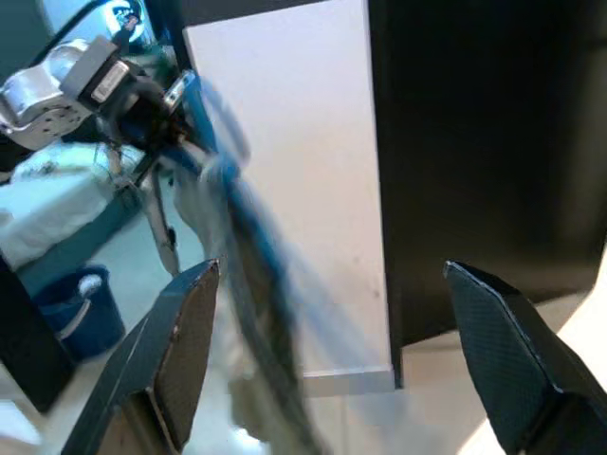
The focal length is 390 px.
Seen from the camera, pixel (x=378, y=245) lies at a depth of 87.3 centimeters.
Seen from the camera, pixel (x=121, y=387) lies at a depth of 6.7 centimeters.
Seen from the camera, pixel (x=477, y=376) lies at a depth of 9.4 centimeters.
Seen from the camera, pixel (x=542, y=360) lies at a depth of 7.0 centimeters.
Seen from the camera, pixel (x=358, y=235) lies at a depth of 86.1 centimeters.
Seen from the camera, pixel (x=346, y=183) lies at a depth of 81.6 centimeters.
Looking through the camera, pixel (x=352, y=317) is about 93.8 centimeters away.
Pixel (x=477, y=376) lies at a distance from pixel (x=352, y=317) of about 86.9 centimeters.
